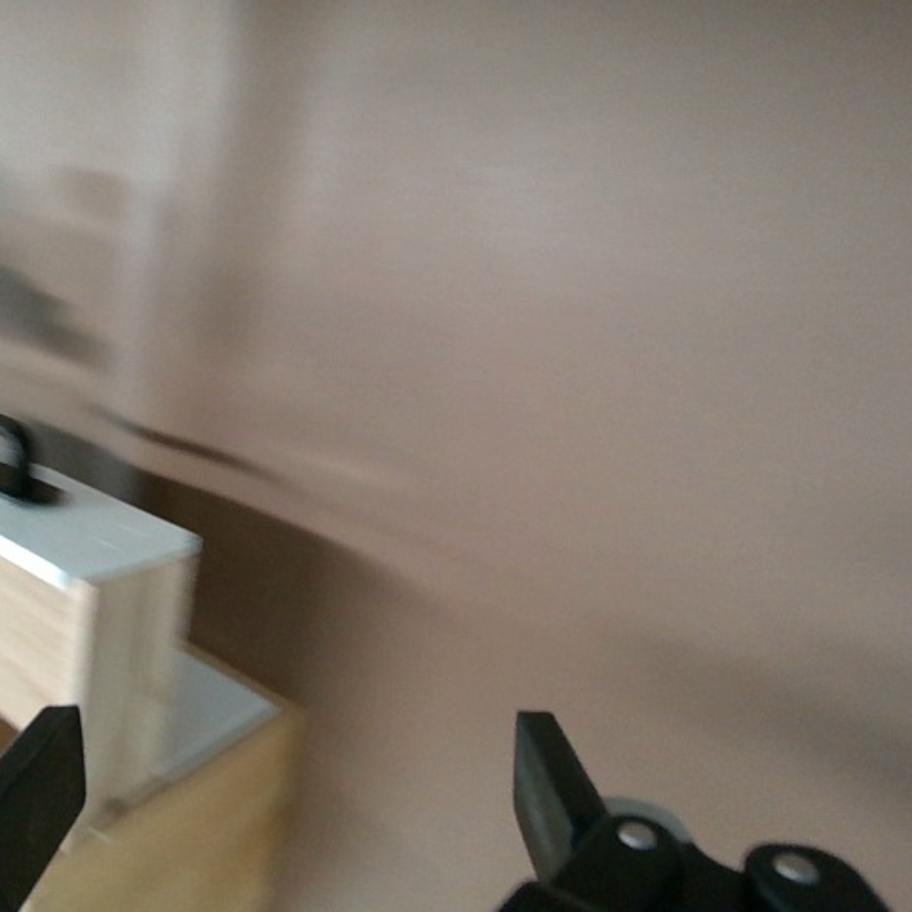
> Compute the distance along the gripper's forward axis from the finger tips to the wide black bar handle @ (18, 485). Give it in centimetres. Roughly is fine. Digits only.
23
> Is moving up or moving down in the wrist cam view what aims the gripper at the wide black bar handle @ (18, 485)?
up
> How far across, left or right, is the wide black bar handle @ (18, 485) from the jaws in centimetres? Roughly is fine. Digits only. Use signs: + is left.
+17
